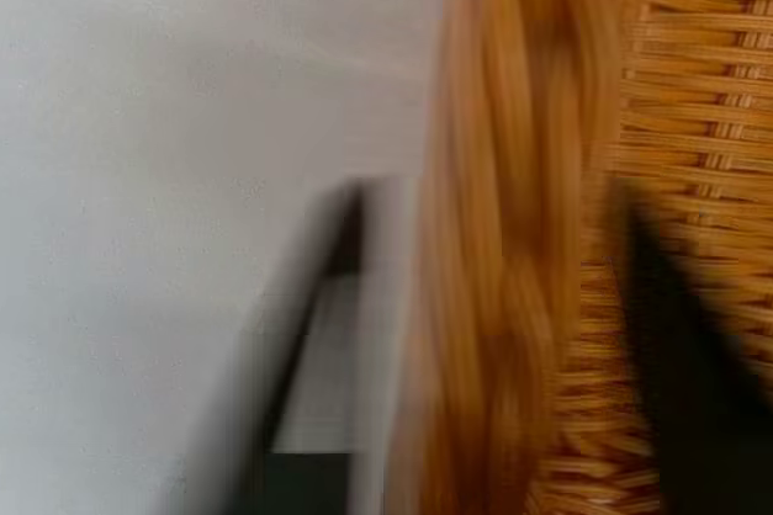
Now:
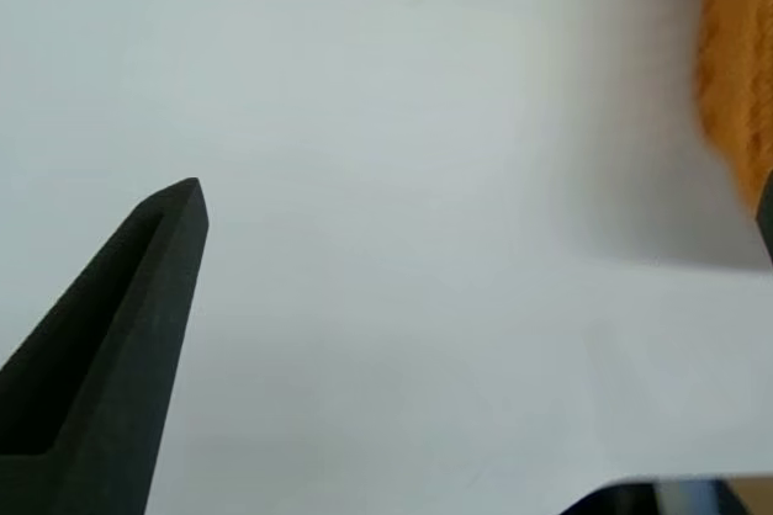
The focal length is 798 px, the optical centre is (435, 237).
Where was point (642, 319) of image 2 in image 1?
out of view
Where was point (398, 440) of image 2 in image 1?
out of view
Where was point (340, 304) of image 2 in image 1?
out of view
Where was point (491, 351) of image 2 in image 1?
out of view
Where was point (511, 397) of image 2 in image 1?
out of view
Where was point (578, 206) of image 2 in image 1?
out of view
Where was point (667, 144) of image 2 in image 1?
out of view
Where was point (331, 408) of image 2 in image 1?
out of view
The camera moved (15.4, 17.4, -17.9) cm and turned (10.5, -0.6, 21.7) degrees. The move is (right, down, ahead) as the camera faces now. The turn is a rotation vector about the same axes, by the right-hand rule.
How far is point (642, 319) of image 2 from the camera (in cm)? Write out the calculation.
Same point in image 1: out of view, so can't triangulate
Depth by eye ≈ 41.0 cm
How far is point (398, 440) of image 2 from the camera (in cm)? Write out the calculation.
Same point in image 1: out of view, so can't triangulate
Depth by eye ≈ 38.1 cm
